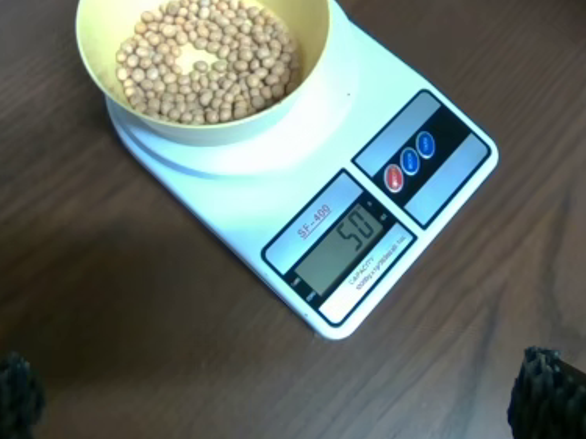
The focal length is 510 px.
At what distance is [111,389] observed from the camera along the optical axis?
25.1cm

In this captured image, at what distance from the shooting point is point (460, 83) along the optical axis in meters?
0.330

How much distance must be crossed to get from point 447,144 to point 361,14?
4.61 inches

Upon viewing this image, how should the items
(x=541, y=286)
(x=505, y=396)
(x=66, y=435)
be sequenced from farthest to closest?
1. (x=541, y=286)
2. (x=505, y=396)
3. (x=66, y=435)

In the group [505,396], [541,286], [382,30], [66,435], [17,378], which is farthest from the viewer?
[382,30]

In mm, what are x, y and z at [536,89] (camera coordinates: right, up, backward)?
(159, 85, -332)

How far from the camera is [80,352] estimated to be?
0.256m

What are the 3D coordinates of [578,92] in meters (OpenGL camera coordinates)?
(0.188, 0.083, -0.334)

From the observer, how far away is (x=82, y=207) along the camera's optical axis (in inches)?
11.09

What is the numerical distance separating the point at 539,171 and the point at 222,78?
0.199 meters

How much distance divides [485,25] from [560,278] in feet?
0.584

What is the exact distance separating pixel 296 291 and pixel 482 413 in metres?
0.113

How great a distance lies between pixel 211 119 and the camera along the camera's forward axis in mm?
242

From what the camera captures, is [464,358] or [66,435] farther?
[464,358]

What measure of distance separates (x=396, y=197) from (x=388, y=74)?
7.7 centimetres

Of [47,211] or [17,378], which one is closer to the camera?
[17,378]

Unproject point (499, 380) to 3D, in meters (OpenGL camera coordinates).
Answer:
(0.107, -0.083, -0.267)

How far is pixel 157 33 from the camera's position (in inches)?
10.67

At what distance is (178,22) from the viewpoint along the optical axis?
0.907ft

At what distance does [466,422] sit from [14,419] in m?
0.226

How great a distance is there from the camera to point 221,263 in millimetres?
277

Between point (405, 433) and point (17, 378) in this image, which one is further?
point (405, 433)

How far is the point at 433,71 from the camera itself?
1.090ft
